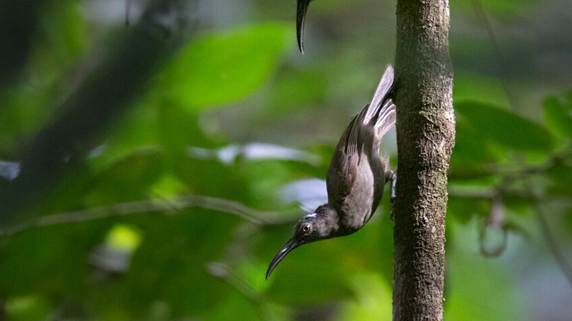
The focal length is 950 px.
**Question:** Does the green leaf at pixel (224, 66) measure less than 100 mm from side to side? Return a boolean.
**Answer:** True

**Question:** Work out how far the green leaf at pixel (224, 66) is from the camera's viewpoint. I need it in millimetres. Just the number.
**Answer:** 953

